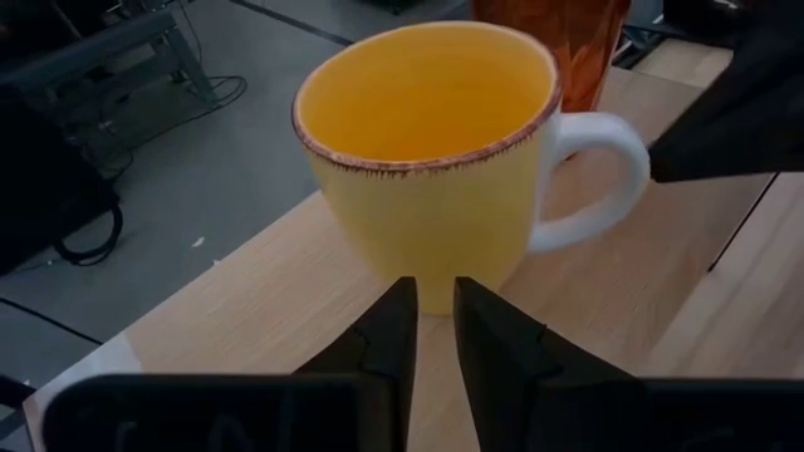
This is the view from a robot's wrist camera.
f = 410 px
Moving the pale handle the least distance sideways to touch a side border, which border, right or left, would it touch?
=> right
Which direction, left or right, would the pale handle travel in this view if relocated farther from the gripper on the same side?
=> right
